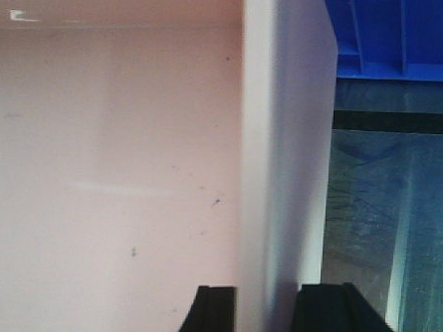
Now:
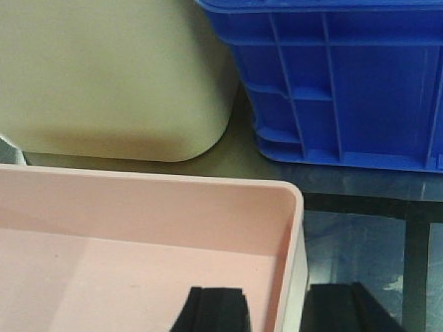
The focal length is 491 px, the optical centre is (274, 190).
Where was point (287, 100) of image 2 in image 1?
[346, 1]
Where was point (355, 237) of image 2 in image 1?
[419, 157]
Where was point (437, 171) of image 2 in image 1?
out of view
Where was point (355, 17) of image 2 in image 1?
out of view
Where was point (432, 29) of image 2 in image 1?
out of view
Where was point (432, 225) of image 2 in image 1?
out of view
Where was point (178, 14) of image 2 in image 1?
out of view
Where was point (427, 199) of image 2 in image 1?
out of view
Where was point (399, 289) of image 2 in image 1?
out of view
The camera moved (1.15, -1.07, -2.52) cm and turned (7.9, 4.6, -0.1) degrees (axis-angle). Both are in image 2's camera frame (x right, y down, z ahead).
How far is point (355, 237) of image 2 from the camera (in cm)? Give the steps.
Match in image 1: (419, 157)
Lens distortion: small
Corrected for the turn = (419, 157) rotated by (-7.9, -4.6, 0.1) degrees = (377, 225)
Parallax in x = 377 - 355 = 22 px
Pixels from centre = 377 - 274 = 103 px
Depth = (focal length * move right - pixels from centre * move ahead) / parallax = (491 * 1.15 - 103 * (-2.52)) / 22 = (564.65 - (-259.56)) / 22 = 824.21 / 22 = 37.5 cm
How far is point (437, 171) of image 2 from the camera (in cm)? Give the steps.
Match in image 1: out of view, so can't triangulate
Estimated depth ~ 38.9 cm
